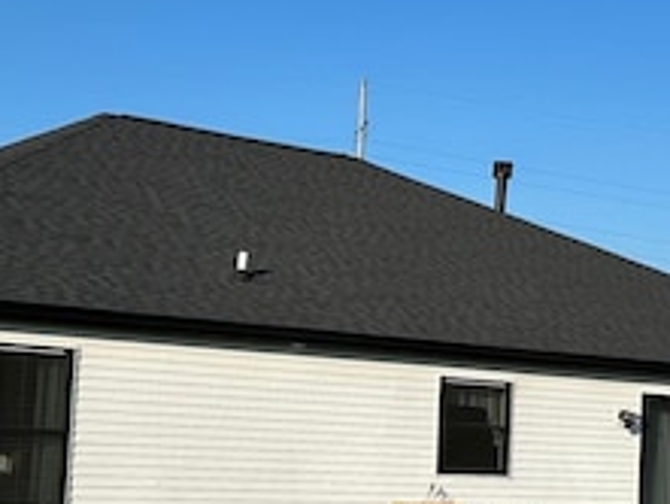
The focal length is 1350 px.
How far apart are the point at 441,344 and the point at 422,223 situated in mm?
4276

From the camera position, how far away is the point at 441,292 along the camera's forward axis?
15563 millimetres

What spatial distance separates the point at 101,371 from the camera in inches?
482

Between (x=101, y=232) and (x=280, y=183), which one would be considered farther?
(x=280, y=183)

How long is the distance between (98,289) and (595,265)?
28.4 feet

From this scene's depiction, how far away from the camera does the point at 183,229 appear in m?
14.7

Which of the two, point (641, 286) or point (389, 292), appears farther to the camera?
point (641, 286)

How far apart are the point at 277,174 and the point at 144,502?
256 inches

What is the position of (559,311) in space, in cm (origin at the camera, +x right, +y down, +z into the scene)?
(268, 71, 1631)

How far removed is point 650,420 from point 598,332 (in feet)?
4.31

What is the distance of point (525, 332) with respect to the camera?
1509 centimetres

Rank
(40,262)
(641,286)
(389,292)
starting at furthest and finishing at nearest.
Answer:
(641,286), (389,292), (40,262)

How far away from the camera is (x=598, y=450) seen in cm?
1551

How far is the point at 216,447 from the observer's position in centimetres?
1281

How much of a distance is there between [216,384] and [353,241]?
4034 millimetres

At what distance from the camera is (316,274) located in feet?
48.6

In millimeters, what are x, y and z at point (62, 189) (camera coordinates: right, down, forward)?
(-2973, -674, 14688)

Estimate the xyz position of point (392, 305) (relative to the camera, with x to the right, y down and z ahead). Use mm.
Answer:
(616, 577, 14642)

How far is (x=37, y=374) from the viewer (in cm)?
1201

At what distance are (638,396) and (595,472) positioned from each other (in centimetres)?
111

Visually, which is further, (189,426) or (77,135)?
(77,135)

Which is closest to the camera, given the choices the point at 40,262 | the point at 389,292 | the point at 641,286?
the point at 40,262

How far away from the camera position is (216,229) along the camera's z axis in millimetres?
15115
